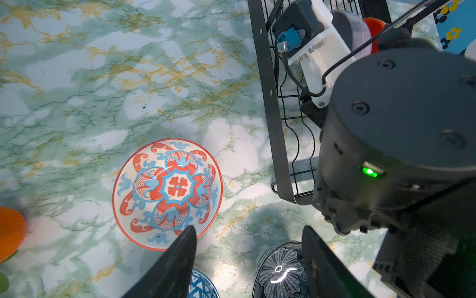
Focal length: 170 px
**Question:** What planar move lines the claw up with the black bowl at (281,270), no forward motion?
**Answer:** 5.6cm right and 20.5cm down in the gripper's own frame.

**Question:** What lateral correction lines the TCP up with the flowered bowl at (167,193)?
**Answer:** My estimate is 11.5cm left.

**Question:** Would the black bowl at (281,270) remain out ahead of the end effector after it moves 4cm forward? Write 1 for yes and 0 for no.
**Answer:** 1

